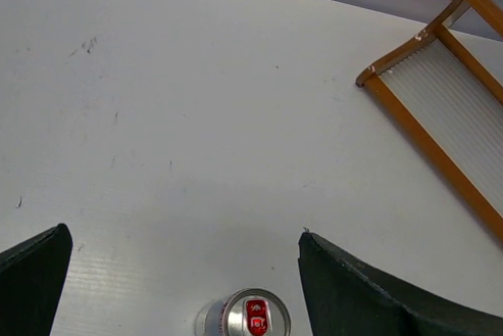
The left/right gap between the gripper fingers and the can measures 3.8 centimeters right.
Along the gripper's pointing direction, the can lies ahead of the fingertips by 2.5 centimeters.
